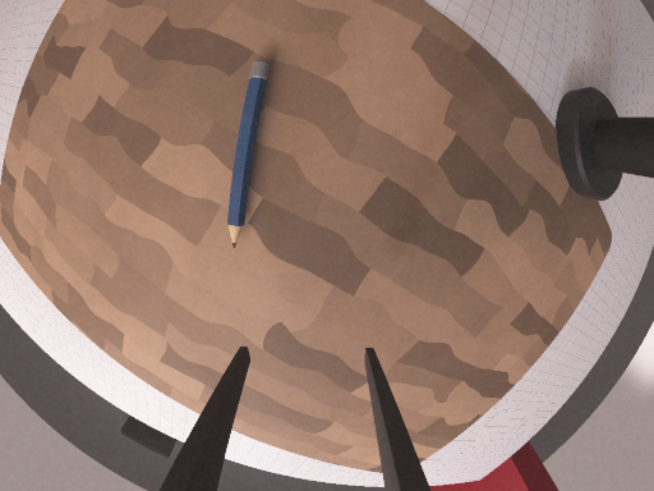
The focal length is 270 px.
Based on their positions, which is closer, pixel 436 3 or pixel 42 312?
pixel 436 3

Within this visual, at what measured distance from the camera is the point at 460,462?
0.781 ft

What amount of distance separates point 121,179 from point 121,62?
83 millimetres

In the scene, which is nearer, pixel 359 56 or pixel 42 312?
pixel 359 56

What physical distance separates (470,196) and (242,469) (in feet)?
7.795

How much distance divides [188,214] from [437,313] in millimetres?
170

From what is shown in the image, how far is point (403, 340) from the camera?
0.168 metres

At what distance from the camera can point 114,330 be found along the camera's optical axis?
164mm

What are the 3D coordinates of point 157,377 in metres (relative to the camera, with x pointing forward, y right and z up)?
(0.178, -0.147, -0.115)

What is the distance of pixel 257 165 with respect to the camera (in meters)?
0.135

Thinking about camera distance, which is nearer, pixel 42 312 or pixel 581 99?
pixel 581 99

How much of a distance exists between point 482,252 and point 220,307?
17.3 cm

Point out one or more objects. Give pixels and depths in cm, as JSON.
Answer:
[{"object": "pencil", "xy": [245, 147], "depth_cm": 12.3}]

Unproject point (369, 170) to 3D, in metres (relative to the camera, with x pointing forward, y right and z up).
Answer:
(0.137, 0.023, 0.040)

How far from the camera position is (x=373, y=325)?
16.4cm

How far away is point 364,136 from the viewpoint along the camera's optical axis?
132 millimetres

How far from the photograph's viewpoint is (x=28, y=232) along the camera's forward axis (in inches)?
5.40

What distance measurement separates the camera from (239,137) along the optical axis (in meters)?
0.122
